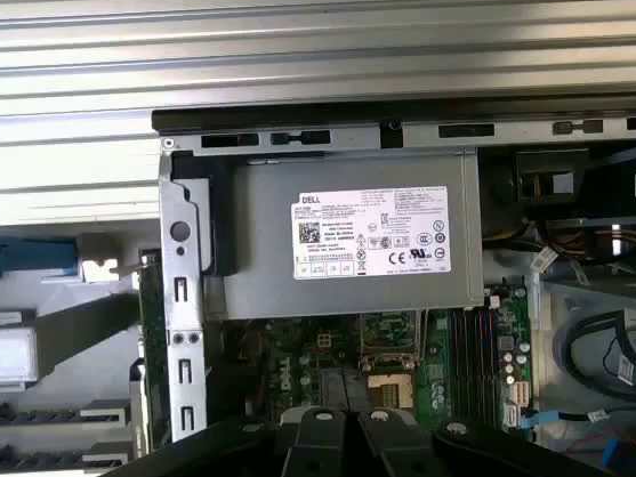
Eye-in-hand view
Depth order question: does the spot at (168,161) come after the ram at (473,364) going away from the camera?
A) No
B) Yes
A

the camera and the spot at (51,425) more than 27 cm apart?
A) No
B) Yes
B

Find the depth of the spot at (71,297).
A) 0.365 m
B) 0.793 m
A

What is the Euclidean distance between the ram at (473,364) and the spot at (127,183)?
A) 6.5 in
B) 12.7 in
B

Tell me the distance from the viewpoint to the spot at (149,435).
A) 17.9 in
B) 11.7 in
B

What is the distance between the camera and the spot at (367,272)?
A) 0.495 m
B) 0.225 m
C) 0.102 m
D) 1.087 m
B

